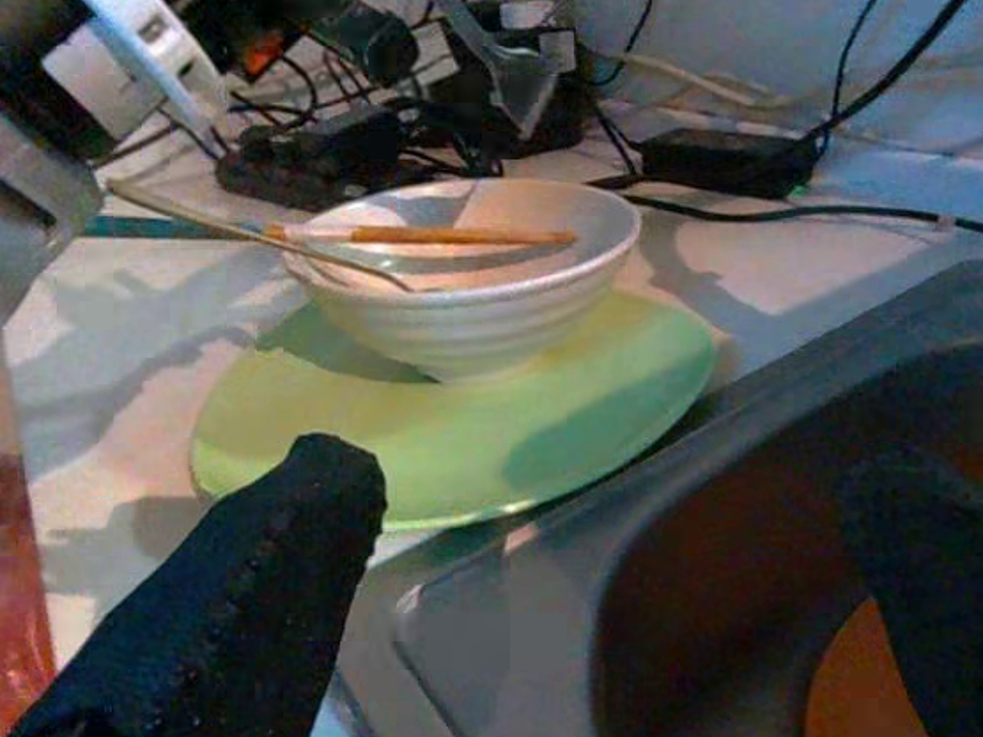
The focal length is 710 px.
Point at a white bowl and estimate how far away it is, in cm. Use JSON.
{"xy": [486, 307], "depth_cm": 27.3}
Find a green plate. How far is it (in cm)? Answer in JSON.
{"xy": [470, 450], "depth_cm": 28.9}
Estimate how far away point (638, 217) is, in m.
0.314
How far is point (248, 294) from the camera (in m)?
0.450
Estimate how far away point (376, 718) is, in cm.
19.1
